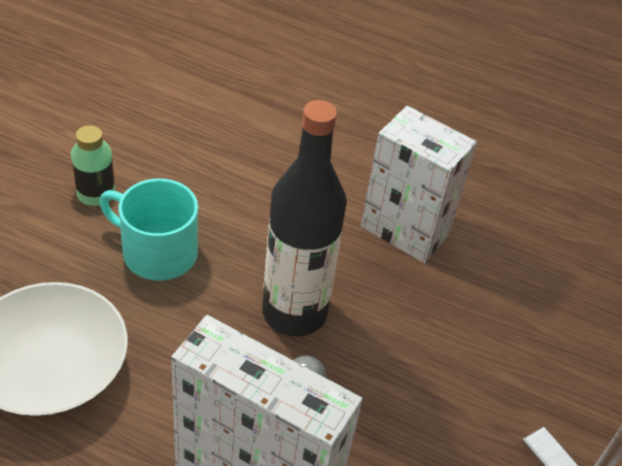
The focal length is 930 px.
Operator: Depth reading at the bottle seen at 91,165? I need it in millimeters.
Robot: 1100
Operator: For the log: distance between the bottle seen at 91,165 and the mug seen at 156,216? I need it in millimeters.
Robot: 98
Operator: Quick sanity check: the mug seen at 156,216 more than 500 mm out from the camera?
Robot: yes
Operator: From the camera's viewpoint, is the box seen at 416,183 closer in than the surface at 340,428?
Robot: no
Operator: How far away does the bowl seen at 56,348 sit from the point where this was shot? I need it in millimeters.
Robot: 1003
